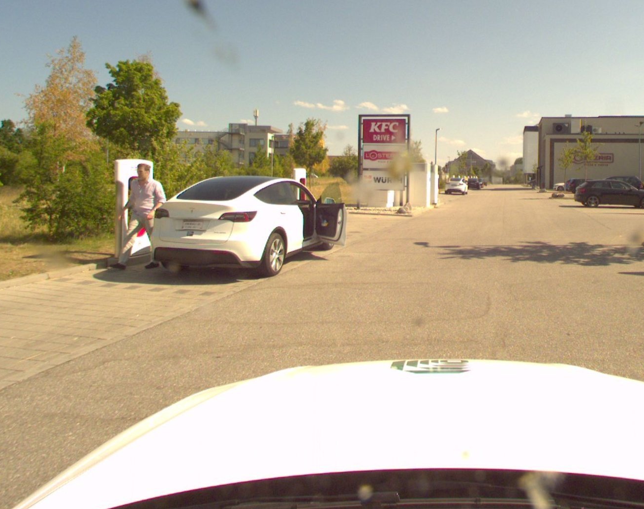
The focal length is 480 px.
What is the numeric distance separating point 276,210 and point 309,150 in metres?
29.5

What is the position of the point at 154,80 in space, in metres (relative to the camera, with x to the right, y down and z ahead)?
(-6.02, -6.42, 18.68)

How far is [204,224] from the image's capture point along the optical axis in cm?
778

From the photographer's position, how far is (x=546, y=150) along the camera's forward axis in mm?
54135

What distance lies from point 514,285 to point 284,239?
4.00 meters

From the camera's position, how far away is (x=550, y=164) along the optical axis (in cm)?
5423

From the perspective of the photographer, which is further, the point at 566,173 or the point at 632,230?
the point at 566,173

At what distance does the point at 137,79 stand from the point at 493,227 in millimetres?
13235

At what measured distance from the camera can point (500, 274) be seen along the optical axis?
24.0 feet

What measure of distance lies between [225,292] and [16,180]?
5.90 meters

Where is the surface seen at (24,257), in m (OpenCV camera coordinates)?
(-4.96, -0.06, 9.67)

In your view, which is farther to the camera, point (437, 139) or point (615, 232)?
point (437, 139)

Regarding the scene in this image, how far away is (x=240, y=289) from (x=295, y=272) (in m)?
1.26

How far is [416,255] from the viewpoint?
9.65m

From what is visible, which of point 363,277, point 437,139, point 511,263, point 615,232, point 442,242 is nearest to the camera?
point 363,277

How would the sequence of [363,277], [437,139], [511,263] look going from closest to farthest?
[363,277] → [511,263] → [437,139]

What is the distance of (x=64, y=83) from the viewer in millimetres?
29810

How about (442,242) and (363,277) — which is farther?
(442,242)

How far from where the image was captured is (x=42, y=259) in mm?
9347

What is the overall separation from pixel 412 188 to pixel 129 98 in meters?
12.9

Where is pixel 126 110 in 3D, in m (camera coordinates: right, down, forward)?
(-6.23, -4.80, 16.94)

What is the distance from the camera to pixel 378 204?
23.3 metres

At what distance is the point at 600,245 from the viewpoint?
9.80 m
